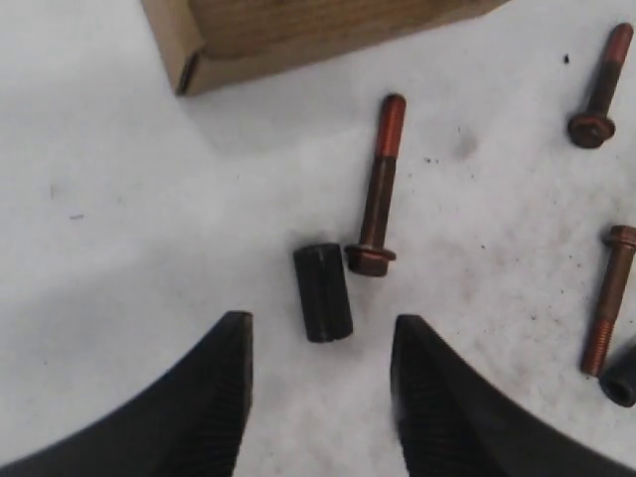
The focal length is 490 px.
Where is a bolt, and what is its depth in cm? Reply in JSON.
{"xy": [370, 258], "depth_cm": 18.2}
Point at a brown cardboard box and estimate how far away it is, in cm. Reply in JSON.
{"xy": [259, 49], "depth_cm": 15.3}
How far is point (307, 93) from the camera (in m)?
0.189
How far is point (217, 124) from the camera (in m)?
0.175
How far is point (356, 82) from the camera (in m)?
0.197
